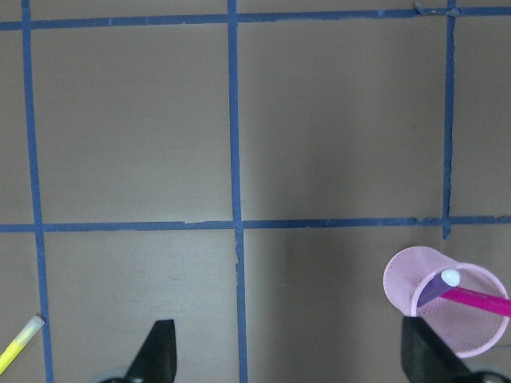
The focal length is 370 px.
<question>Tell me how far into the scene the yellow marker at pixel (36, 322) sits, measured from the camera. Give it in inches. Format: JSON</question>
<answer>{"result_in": 17.5}</answer>
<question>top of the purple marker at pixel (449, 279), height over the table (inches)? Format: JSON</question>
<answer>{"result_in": 3.9}</answer>
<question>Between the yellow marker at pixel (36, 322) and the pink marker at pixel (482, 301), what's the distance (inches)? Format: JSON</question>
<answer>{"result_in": 19.3}</answer>
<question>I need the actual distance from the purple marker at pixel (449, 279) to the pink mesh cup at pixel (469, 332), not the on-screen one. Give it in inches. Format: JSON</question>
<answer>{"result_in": 2.9}</answer>
